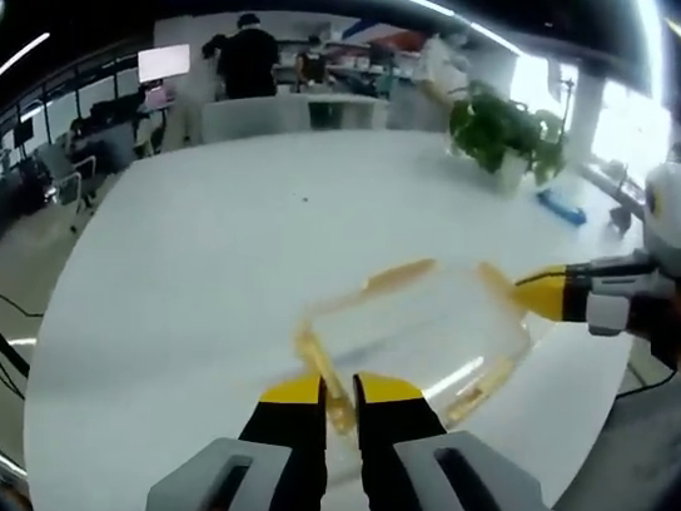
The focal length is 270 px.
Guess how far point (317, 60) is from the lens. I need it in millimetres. Around 2592 mm.
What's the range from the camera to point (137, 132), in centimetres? Depth: 233.0 cm.
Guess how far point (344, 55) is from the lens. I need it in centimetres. 303.4 cm, roughly.
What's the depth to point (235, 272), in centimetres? 33.5 cm from the camera.
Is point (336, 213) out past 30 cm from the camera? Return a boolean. true
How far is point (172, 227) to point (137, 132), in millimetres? Roughly 3291 mm.
